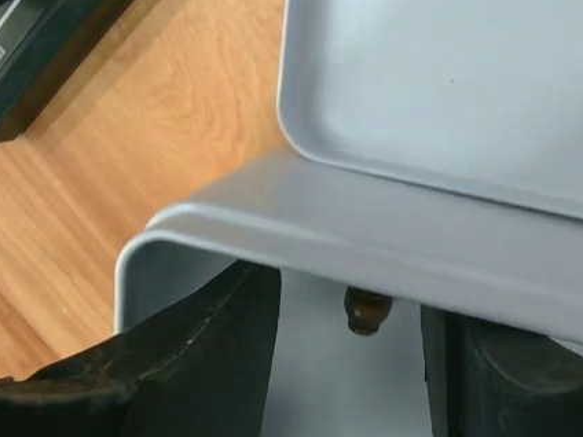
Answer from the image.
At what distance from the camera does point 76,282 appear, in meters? 0.205m.
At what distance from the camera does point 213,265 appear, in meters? 0.135m.
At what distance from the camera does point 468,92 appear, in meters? 0.136m.
